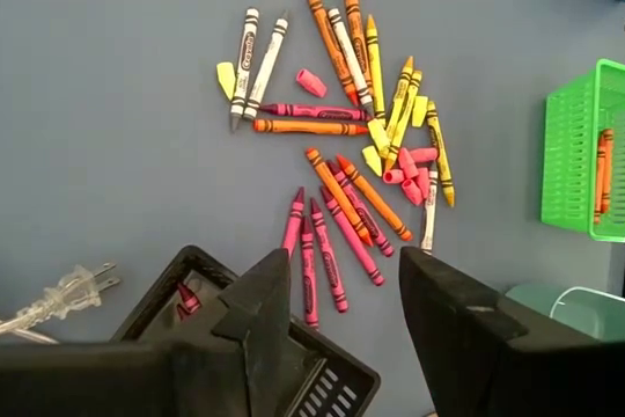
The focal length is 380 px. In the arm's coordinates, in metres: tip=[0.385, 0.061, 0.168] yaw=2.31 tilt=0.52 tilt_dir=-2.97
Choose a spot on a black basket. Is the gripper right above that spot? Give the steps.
Black basket: pixel (335, 387)
Spot straight below the gripper: (252, 248)
Error right in the picture ≈ 0.055 m
Error up in the picture ≈ -0.097 m
Picture right, in the arm's axes = (cos(yaw), sin(yaw)) = (cos(2.31), sin(2.31)) = (-0.674, 0.739)
Picture up, in the arm's axes = (-sin(yaw), cos(yaw)) = (-0.739, -0.674)
Move = error right × picture right + error up × picture up = 0.055 × (-0.674, 0.739) + (-0.097) × (-0.739, -0.674) = (0.035, 0.106) m
New position = tip + move = (0.385, 0.061) + (0.035, 0.106) = (0.420, 0.167) m
Distance to move = √(0.035² + 0.106²) = 0.112 m
Lined up (within 0.02 m)? 0.112 ≥ 0.02, so no
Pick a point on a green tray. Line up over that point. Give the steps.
Green tray: pixel (593, 152)
Spot straight below the gripper: (252, 248)
Error right in the picture ≈ 0.275 m
Error up in the picture ≈ 0.079 m
Picture right, in the arm's axes = (cos(yaw), sin(yaw)) = (cos(2.31), sin(2.31)) = (-0.674, 0.739)
Picture up, in the arm's axes = (-sin(yaw), cos(yaw)) = (-0.739, -0.674)
Move = error right × picture right + error up × picture up = 0.275 × (-0.674, 0.739) + 0.079 × (-0.739, -0.674) = (-0.244, 0.150) m
New position = tip + move = (0.385, 0.061) + (-0.244, 0.150) = (0.141, 0.211) m
Distance to move = √((-0.244)² + 0.150²) = 0.286 m
Already lined up (within 0.02 m)? 0.286 ≥ 0.02, so no
